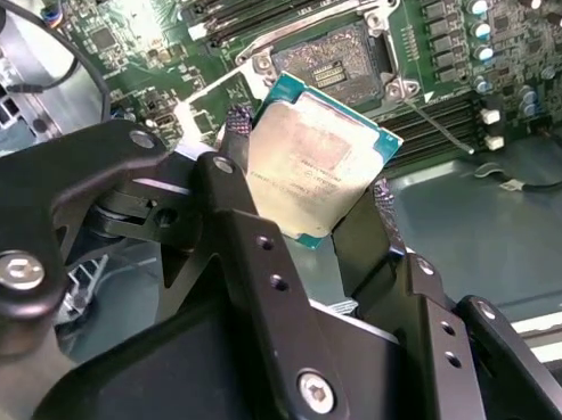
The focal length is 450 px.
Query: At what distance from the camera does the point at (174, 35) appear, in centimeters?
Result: 27.1 cm
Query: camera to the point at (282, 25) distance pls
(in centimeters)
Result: 26.6 cm
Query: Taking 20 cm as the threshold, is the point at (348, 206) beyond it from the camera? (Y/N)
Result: N
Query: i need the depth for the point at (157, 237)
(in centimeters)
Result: 10.6 cm
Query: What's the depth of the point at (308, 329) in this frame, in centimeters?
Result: 7.3 cm
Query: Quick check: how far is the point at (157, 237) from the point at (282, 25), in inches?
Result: 7.9 in
